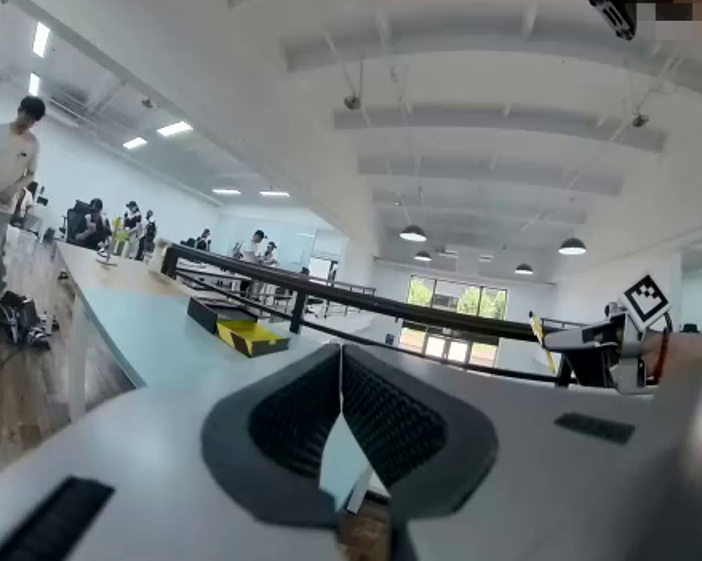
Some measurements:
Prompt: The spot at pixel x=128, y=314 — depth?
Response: About 28.1 inches.

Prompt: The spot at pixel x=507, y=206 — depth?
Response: About 205.4 inches.

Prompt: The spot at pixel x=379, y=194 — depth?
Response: About 245.5 inches.

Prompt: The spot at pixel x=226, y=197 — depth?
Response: About 218.4 inches.

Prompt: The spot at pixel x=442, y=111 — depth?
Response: About 120.0 inches.

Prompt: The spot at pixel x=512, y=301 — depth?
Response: About 262.2 inches.

